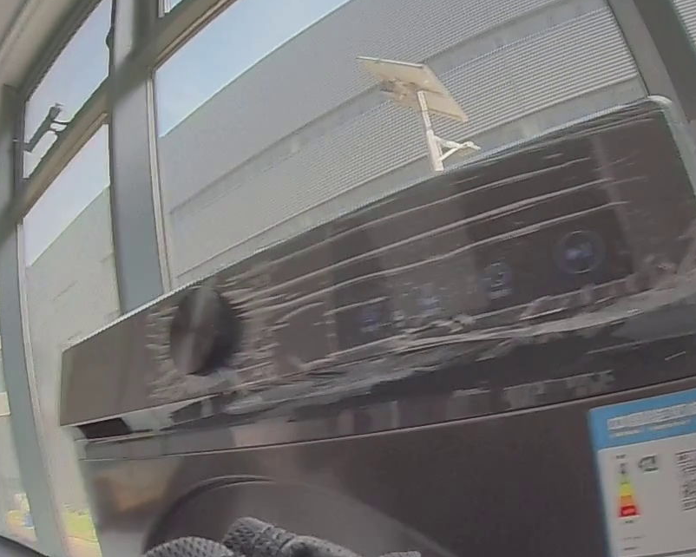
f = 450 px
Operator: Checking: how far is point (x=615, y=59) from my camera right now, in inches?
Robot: 29.3 inches
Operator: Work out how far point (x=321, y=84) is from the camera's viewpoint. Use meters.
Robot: 1.151 meters
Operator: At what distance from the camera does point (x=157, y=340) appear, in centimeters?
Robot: 34.4 centimeters
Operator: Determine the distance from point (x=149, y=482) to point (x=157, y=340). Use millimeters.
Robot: 127 millimeters
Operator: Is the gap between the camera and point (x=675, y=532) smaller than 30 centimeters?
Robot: Yes
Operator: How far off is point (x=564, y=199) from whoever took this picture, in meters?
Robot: 0.184 meters
